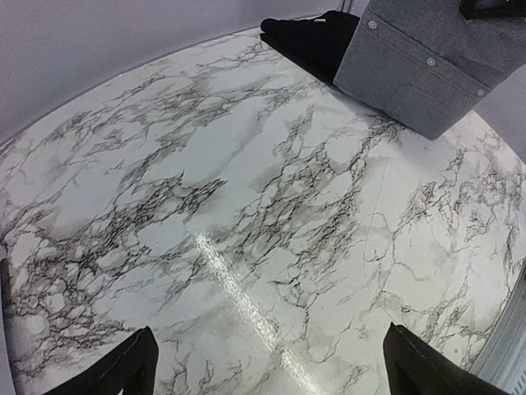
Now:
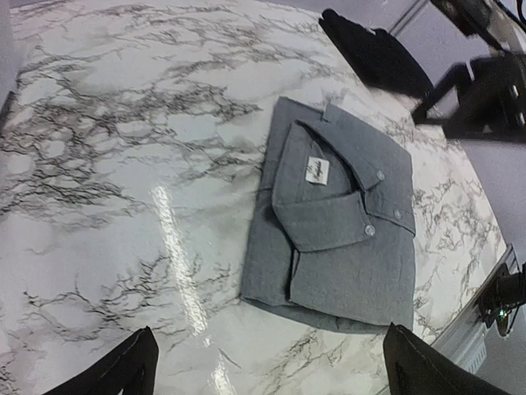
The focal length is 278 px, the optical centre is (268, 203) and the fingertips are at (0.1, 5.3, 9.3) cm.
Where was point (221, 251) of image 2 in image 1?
[228, 351]
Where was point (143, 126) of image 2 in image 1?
[119, 253]
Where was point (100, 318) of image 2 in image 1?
out of view
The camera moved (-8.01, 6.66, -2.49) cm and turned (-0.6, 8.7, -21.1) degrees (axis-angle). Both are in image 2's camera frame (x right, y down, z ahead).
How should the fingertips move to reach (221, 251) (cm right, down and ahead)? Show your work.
In image 1: (228, 351)
Lens distortion: too large to triangulate
Estimated depth ≈ 25.8 cm
Right of the camera ≈ -4.4 cm
Down from the camera ≈ 4.6 cm
From the fingertips = (right, down, depth) - fingertips = (-4.4, 4.6, 25.8) - (0.1, 5.3, 9.3) = (-4.5, -0.7, 16.5) cm
Between the fingers? no
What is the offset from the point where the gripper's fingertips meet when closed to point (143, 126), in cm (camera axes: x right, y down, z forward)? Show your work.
In image 1: (119, 253)
Lens distortion: too large to triangulate
Estimated depth ≈ 27.5 cm
Right of the camera ≈ -13.7 cm
Down from the camera ≈ -8.4 cm
From the fingertips = (right, down, depth) - fingertips = (-13.7, -8.4, 27.5) - (0.1, 5.3, 9.3) = (-13.8, -13.7, 18.2) cm
Between the fingers? no
